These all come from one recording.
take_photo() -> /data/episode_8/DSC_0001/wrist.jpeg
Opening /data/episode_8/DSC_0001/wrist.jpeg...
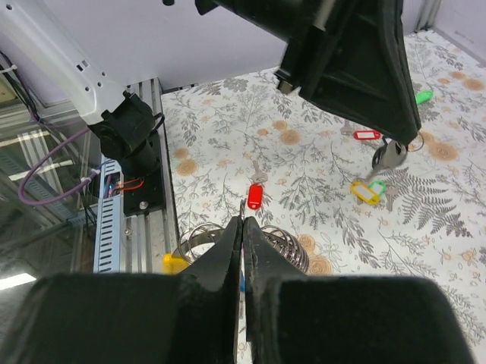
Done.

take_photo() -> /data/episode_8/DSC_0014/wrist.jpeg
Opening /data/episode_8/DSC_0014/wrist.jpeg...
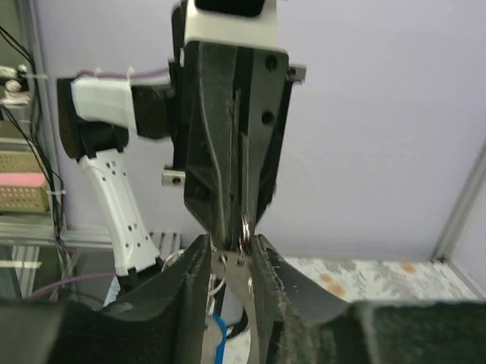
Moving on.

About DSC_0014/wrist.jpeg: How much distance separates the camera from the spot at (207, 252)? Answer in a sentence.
It's 12.4 centimetres away.
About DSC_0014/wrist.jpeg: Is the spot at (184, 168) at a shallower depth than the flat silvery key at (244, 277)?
no
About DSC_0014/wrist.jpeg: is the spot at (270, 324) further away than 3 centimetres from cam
yes
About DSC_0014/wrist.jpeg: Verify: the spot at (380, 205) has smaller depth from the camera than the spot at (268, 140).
no
